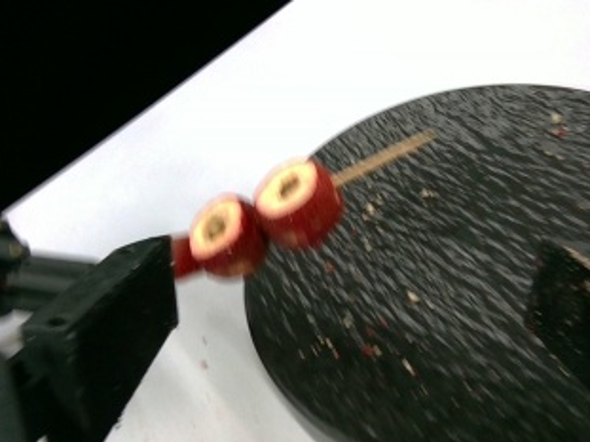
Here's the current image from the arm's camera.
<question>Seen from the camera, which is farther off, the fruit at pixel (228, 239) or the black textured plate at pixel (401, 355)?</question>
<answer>The black textured plate</answer>
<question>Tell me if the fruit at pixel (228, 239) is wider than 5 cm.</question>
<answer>No</answer>
